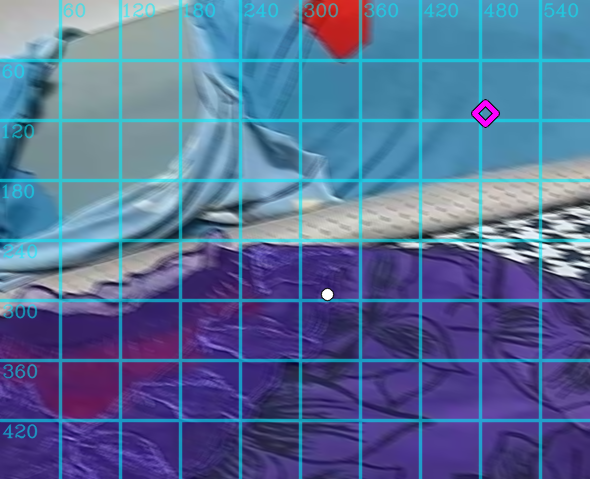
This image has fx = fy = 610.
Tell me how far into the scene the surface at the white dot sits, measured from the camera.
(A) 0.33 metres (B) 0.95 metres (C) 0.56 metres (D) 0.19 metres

(A)

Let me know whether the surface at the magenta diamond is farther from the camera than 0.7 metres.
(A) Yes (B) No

(B)

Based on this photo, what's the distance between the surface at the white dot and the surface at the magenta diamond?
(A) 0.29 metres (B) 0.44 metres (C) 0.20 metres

(C)

